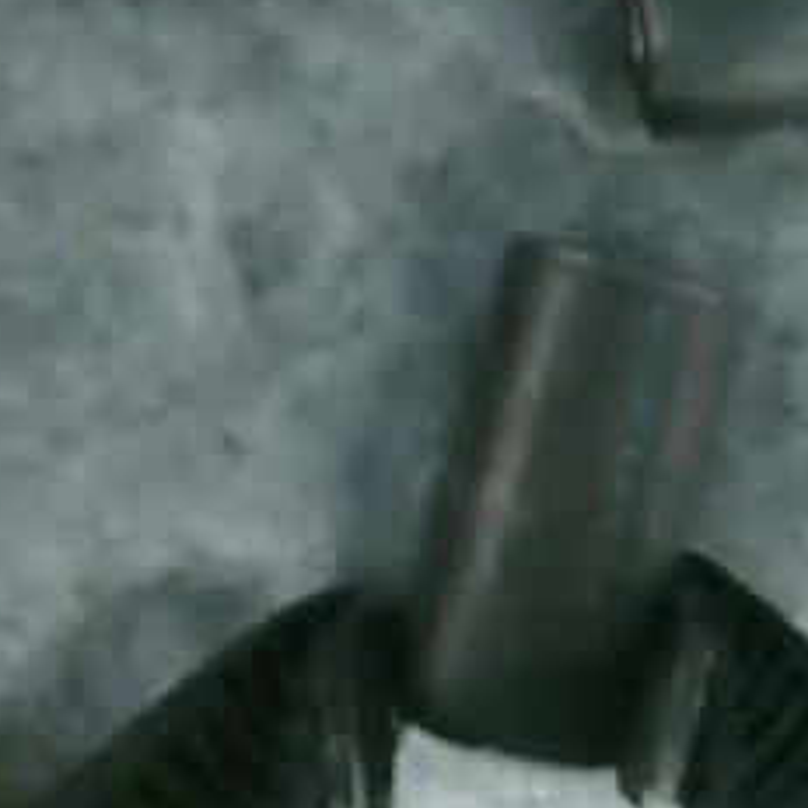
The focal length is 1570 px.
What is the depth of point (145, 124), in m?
0.112
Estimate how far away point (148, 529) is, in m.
0.115
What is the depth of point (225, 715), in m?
0.100
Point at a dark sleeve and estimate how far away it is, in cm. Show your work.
Pixel: (571, 459)
Endpoints: (478, 748), (624, 259)
Apparent size = sqrt((624 - 478)**2 + (748 - 259)**2) = 510 px
Real size ~ 3.5 cm
Distance from the camera = focal length * real size / apparent size = 1570 * 3.5 / 510 = 10.8 cm
